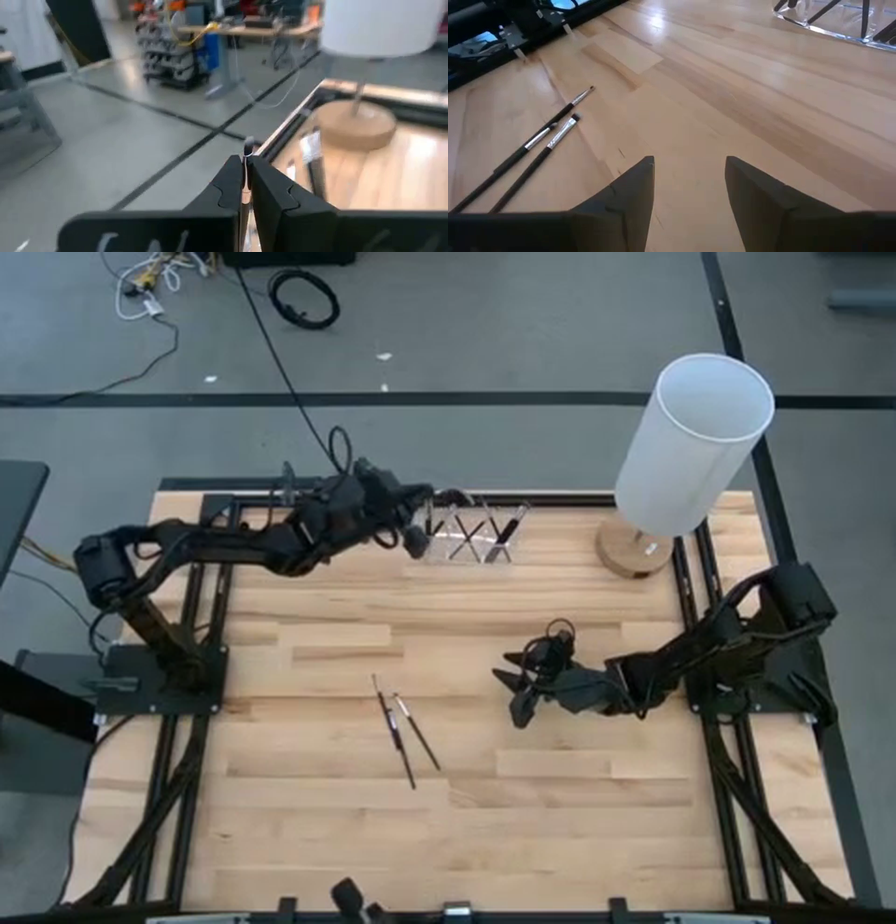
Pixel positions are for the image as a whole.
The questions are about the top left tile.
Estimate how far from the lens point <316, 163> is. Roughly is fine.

0.3 metres.

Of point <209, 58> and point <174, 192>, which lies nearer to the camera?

Point <174, 192>.

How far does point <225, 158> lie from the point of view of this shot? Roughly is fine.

1.6 metres.

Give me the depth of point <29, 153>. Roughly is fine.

1.9 metres.

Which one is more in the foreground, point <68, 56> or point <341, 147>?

Point <341, 147>.

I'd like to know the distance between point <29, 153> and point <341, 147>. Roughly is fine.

2.4 metres.

